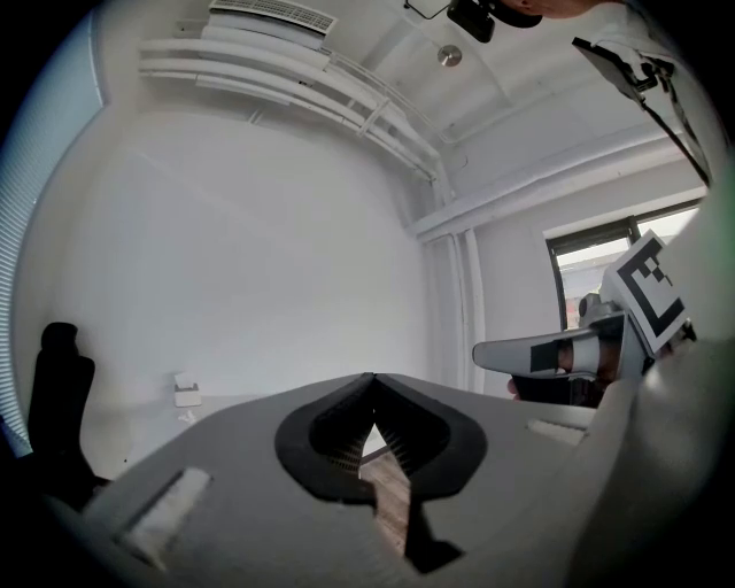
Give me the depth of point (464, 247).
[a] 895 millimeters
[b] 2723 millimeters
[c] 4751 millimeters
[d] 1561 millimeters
d
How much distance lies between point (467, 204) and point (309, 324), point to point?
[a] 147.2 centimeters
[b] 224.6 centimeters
a
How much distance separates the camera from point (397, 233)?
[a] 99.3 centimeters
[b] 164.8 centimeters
b
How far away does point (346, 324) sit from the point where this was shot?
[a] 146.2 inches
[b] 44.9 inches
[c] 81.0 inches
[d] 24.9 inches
b
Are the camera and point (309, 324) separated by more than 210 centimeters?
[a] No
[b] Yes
a
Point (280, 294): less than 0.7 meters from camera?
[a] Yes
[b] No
b
